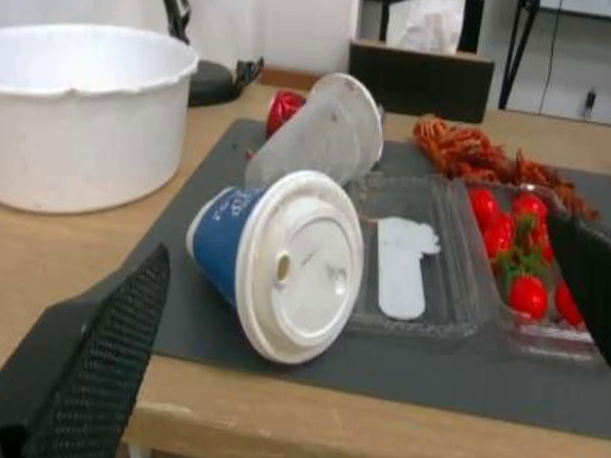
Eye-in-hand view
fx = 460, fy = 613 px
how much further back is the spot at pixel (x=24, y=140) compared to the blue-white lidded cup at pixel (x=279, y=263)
Roughly 11.5 centimetres farther from the camera.
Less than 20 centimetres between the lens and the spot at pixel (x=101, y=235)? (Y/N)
N
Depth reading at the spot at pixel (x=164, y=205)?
Around 43.0 centimetres.
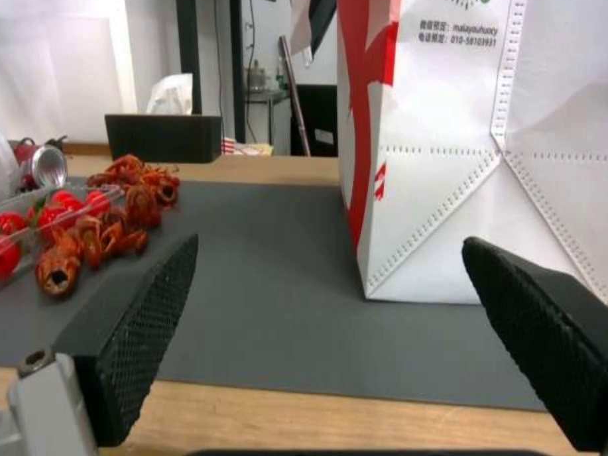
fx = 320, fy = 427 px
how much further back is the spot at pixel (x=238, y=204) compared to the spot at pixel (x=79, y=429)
Roughly 40.5 centimetres farther from the camera.
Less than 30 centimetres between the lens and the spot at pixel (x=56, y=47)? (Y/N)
N
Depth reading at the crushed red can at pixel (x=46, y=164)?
Around 48.8 centimetres.
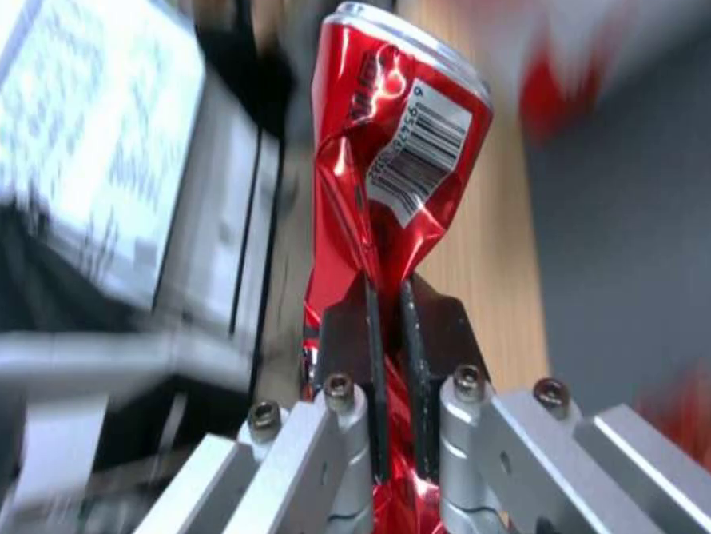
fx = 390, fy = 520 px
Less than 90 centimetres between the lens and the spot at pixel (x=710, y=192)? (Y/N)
Y
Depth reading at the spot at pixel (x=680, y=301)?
Around 34.1 centimetres.
